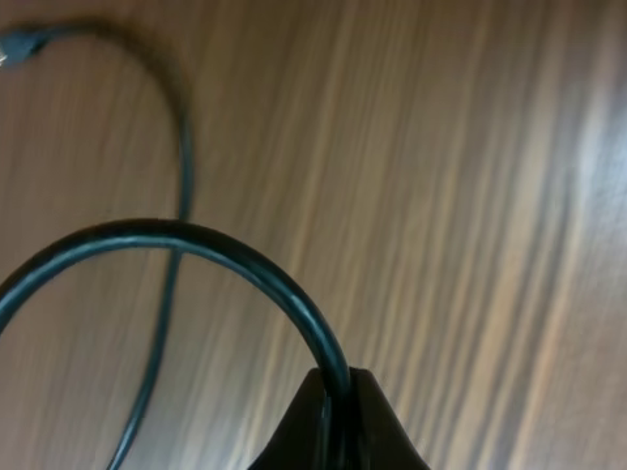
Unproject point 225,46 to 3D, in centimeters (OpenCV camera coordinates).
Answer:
(-4.8, -10.4, 23.5)

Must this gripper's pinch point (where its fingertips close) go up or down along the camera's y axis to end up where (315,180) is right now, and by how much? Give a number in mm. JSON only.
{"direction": "up", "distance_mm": 64}

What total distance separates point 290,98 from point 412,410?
0.592ft

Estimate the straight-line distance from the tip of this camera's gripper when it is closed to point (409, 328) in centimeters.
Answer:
13.7

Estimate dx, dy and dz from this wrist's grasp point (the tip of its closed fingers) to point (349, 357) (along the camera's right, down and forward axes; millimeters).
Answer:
(13, 31, 133)

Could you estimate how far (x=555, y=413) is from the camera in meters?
0.212

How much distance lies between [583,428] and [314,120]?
0.707 feet

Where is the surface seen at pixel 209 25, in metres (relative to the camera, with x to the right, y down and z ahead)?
(-0.057, -0.116, 0.236)

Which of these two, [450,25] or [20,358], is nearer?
[450,25]

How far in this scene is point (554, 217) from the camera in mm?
210

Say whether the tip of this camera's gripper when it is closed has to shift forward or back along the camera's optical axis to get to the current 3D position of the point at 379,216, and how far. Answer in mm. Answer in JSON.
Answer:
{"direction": "forward", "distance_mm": 130}

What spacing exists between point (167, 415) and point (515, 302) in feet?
0.662

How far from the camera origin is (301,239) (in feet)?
0.759

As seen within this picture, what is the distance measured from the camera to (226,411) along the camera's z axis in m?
0.240

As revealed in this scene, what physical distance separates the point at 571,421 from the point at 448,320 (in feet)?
0.270

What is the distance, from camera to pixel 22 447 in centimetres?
25.9

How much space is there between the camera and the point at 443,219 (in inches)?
8.63

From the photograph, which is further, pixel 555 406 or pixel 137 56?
pixel 137 56

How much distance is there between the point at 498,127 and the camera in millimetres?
214

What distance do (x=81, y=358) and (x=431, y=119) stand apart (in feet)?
0.783

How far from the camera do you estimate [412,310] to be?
0.223m

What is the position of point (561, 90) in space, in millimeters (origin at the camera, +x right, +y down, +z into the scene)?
(128, -74, 208)

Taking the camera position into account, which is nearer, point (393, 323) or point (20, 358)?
point (393, 323)

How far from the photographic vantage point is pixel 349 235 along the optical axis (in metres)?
0.227

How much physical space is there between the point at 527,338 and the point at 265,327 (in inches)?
5.49
